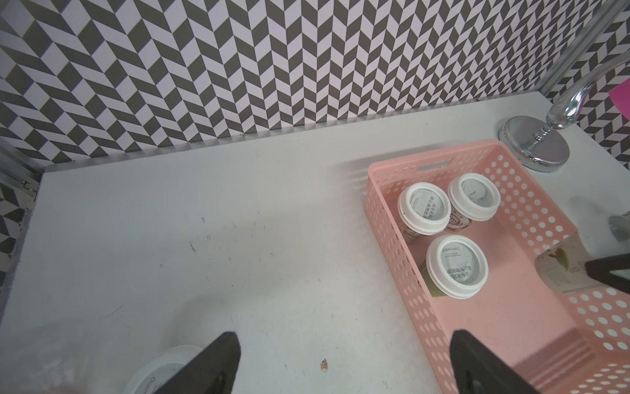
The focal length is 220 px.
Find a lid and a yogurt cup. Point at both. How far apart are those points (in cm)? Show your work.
Lid: at (423, 200), depth ≈ 31.3 cm
Yogurt cup: at (453, 268), depth ≈ 27.2 cm
Gap across the image ≈ 8.2 cm
Depth gap = 31.3 - 27.2 = 4.1 cm
Straight-line distance = √(gap across the image² + depth gap²) = √(8.2² + 4.1²) = 9.2 cm
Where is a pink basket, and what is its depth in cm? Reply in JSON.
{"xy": [561, 337], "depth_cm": 31.2}
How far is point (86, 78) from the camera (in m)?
0.30
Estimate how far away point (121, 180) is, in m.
0.35
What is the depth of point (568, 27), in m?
0.52
